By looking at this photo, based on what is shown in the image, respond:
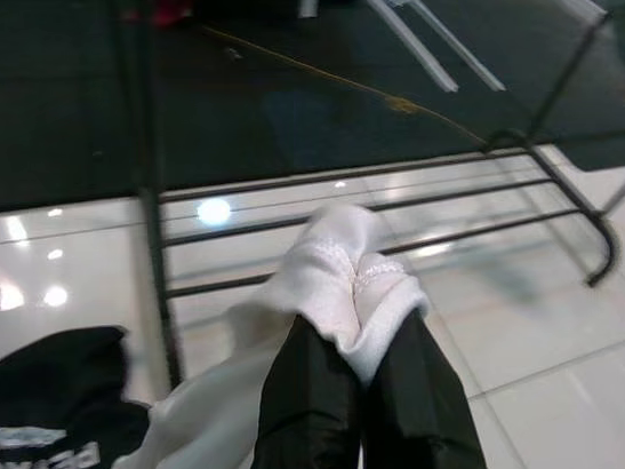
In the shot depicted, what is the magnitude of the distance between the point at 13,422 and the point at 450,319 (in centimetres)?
78.4

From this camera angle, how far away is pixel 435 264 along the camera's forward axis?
3.462 feet

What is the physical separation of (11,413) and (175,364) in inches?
9.72

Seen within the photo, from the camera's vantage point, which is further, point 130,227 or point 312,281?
point 130,227

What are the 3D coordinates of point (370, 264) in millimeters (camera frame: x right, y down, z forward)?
(12, 6, 93)

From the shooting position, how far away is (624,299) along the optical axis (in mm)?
1099

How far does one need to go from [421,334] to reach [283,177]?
1068 millimetres

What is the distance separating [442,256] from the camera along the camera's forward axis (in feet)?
3.527

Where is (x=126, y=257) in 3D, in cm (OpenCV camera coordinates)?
(-37.0, 4.7, 92.5)

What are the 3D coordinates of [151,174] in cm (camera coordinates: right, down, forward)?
(-18.3, -6.8, 52.7)

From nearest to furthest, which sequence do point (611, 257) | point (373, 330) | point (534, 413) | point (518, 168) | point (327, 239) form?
point (373, 330) → point (327, 239) → point (534, 413) → point (611, 257) → point (518, 168)

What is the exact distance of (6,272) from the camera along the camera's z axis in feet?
2.837

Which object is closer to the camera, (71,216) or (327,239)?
(327,239)

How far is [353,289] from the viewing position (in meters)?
0.089

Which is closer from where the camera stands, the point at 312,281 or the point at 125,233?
the point at 312,281

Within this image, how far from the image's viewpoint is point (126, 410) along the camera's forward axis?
0.728 metres

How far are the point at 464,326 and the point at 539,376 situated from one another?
170 millimetres

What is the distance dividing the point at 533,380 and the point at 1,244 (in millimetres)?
1071

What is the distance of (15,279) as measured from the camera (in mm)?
858

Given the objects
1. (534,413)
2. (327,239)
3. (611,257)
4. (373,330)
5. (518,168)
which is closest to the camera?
(373,330)

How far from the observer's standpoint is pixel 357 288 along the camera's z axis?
0.288 feet

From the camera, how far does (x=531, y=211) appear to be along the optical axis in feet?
4.070

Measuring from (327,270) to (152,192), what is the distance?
49.7 centimetres
